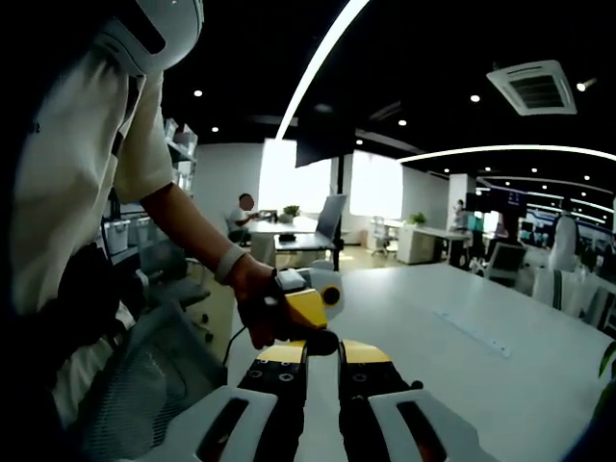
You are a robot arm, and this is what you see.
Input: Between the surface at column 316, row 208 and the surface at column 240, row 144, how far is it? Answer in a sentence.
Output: Measured point to point, the surface at column 240, row 144 and the surface at column 316, row 208 are 7.6 feet apart.
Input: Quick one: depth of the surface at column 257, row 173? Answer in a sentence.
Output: Along the camera's viewing axis, the surface at column 257, row 173 is 13.6 feet out.
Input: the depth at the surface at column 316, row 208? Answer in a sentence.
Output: The camera depth at the surface at column 316, row 208 is 15.4 feet.
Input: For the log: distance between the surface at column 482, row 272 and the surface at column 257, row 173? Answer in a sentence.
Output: distance from the surface at column 482, row 272 to the surface at column 257, row 173 is roughly 14.5 feet
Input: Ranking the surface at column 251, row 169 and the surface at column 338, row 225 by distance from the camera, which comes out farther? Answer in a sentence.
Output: Looking at the surface at column 251, row 169 and the surface at column 338, row 225, the one further back is the surface at column 251, row 169.
